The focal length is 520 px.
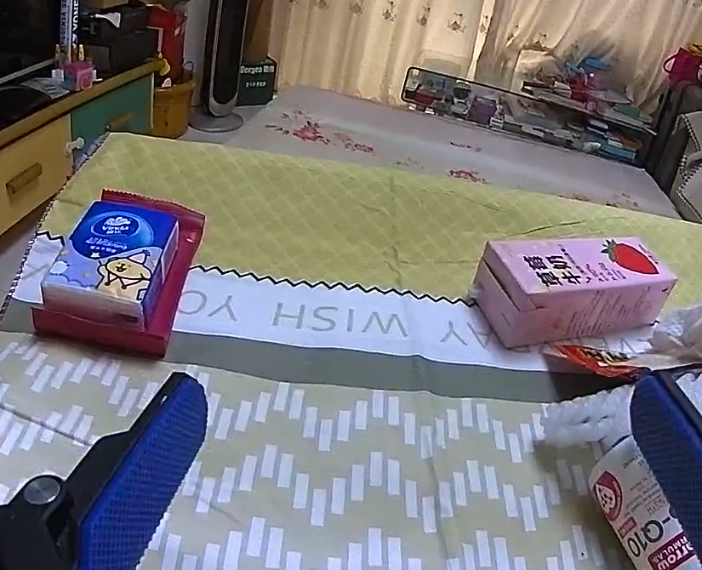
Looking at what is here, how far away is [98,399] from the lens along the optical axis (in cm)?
20.1

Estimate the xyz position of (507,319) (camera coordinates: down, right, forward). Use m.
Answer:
(0.019, 0.081, 0.265)

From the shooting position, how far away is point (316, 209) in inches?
12.96

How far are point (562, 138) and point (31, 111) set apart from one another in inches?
85.90

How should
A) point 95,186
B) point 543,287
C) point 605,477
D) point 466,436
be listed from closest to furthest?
point 605,477 < point 466,436 < point 543,287 < point 95,186

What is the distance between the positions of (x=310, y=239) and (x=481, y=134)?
2081mm

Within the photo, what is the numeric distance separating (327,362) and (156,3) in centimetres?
212.5

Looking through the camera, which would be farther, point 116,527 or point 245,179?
point 245,179

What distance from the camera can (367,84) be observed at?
267.6 cm

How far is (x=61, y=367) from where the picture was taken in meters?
0.21

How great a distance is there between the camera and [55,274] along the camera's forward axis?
21.4 cm

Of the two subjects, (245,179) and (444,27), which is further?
(444,27)

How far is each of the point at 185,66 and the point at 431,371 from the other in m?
2.28

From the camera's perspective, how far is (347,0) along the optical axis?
7.955 feet

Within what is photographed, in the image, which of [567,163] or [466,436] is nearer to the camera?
[466,436]

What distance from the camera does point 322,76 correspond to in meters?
2.68

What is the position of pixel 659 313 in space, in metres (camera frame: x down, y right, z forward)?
(0.023, 0.209, 0.312)

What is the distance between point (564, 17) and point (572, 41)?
0.14m

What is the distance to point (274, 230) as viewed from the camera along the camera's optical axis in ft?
1.04

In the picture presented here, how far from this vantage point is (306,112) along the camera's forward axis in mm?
2111

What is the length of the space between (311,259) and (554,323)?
0.14 meters

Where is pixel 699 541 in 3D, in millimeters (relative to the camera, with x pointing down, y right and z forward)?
(47, 58, 68)

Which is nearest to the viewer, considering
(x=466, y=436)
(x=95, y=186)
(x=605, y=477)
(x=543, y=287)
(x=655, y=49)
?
(x=605, y=477)
